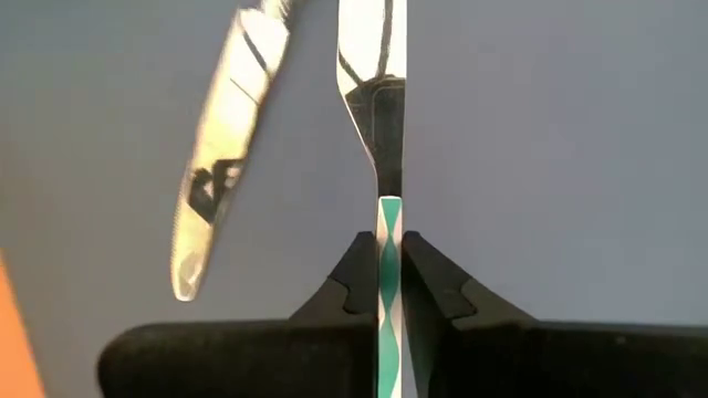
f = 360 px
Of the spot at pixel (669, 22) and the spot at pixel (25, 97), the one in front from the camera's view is the spot at pixel (25, 97).
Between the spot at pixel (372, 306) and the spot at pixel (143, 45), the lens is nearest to the spot at pixel (372, 306).
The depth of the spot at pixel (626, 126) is 16.6 centimeters.
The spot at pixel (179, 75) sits 14.0 centimeters from the camera.
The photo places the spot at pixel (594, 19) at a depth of 15.7 centimeters.
